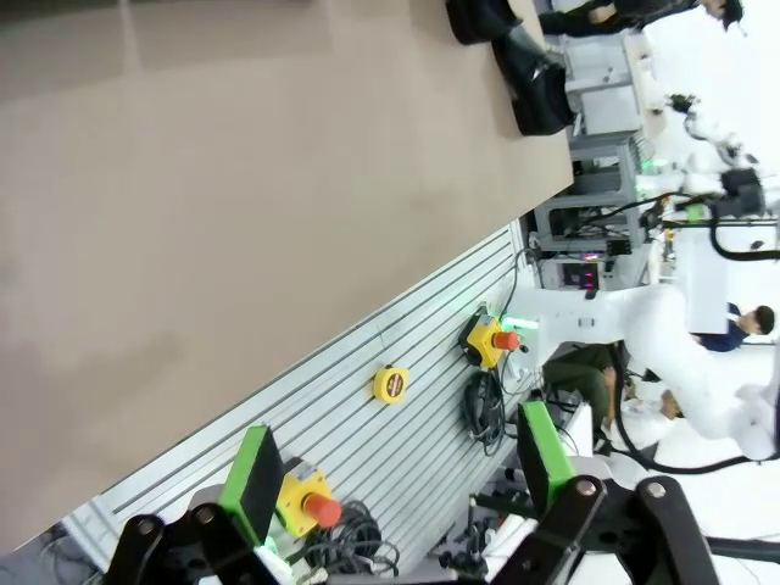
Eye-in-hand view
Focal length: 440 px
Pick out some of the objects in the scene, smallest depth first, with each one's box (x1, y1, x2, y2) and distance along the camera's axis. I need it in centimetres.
black cable coil: [303, 501, 400, 576]; 63.0 cm
black leather shoe: [492, 26, 574, 135]; 69.3 cm
yellow tape measure: [373, 366, 410, 405]; 70.2 cm
black cable coil: [462, 370, 506, 456]; 89.7 cm

